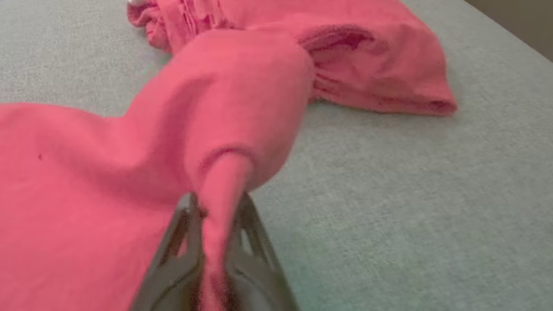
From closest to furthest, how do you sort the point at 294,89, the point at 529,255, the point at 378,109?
the point at 294,89 → the point at 529,255 → the point at 378,109

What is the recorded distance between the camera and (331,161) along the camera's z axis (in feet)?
0.696

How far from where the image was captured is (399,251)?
183mm

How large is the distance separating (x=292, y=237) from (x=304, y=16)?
4.66 inches

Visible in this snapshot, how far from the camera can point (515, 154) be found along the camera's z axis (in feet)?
0.749

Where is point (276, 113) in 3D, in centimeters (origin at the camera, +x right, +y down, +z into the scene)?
(0.0, -1.1, 10.5)

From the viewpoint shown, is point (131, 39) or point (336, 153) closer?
point (336, 153)

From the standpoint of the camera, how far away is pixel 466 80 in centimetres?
27.1

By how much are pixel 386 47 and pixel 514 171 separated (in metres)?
0.088

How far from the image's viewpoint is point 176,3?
0.227 meters

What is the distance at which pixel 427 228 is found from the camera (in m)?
0.192

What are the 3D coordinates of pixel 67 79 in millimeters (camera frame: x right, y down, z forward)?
(-130, -48, 241)

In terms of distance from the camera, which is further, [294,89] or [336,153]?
[336,153]

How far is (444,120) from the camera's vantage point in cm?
24.0

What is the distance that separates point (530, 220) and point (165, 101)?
177 mm

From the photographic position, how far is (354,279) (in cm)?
17.3

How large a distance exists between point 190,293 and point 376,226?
13.2 cm

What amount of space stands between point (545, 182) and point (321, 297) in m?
0.128

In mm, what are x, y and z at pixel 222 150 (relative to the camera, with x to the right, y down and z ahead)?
(-12, -1, 95)

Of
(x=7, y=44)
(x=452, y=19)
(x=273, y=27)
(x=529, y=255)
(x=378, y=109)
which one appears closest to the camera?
(x=529, y=255)

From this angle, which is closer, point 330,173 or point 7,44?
point 330,173

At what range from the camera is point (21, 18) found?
11.86 inches

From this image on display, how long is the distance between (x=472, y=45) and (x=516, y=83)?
4.5cm
